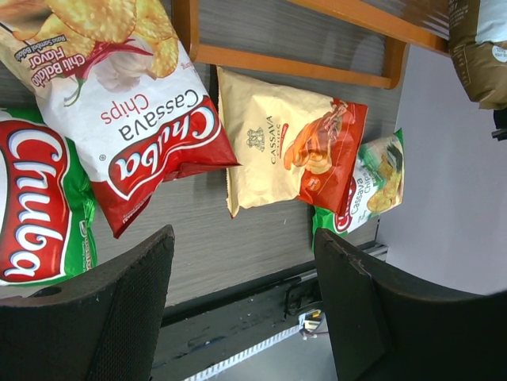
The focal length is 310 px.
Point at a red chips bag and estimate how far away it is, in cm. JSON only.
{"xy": [119, 87], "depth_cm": 25.4}
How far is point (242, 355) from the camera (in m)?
0.557
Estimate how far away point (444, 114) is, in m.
0.722
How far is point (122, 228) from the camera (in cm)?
31.5
